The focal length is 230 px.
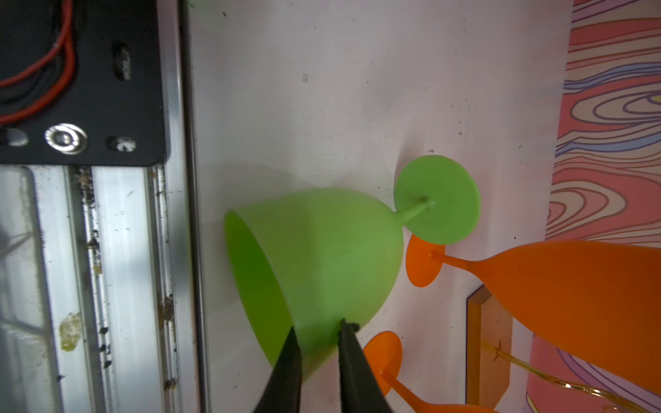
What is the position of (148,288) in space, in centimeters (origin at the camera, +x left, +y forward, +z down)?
(9.6, 13.0, 4.3)

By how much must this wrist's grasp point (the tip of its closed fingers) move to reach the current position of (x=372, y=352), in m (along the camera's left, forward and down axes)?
(-0.054, 0.142, 0.090)

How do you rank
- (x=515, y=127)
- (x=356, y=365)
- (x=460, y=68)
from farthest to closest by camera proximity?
(x=515, y=127) > (x=460, y=68) > (x=356, y=365)

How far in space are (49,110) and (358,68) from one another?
0.19m

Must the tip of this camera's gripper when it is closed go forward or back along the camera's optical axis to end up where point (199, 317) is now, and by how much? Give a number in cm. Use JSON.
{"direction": "forward", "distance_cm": 5.2}

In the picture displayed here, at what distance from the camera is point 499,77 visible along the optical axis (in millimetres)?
337

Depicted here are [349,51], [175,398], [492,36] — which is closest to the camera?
[175,398]

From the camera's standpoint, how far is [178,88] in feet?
0.42

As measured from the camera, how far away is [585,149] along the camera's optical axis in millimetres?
504

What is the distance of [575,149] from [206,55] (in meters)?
0.74

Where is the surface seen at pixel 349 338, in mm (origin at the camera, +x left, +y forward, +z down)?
(-11, 83, 45)

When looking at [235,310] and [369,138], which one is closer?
[235,310]

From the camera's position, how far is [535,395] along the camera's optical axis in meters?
0.60

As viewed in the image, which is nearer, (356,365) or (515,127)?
(356,365)

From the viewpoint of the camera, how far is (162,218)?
0.429 ft

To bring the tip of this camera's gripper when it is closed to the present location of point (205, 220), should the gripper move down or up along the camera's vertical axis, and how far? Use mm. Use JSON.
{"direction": "up", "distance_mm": 43}

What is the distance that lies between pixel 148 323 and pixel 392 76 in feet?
0.84

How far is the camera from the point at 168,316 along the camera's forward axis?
0.14 m

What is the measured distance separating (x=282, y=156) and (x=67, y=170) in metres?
0.11

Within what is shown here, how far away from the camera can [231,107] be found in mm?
143

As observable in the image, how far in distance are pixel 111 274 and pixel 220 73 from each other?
4.72 inches

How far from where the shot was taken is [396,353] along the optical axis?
0.26 metres

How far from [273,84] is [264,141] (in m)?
0.04

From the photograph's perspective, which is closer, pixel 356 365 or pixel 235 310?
pixel 356 365

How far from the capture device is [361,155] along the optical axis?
0.20 meters

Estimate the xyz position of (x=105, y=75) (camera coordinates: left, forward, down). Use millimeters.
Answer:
(96, 104, -55)

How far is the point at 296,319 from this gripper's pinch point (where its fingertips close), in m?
0.02
